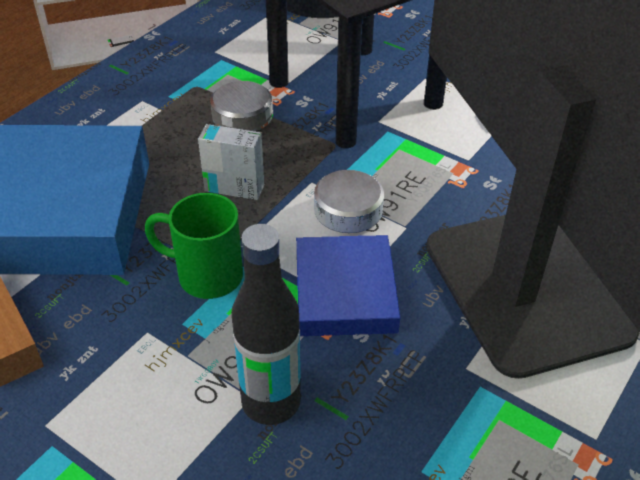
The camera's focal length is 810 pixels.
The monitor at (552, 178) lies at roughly seven hundred fifty-nine millimetres from the camera.
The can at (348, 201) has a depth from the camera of nine hundred seventy-two millimetres.
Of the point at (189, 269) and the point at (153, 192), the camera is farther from the point at (153, 192).
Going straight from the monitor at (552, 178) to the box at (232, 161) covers three hundred ninety-six millimetres.
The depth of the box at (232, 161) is nine hundred eighty-six millimetres.
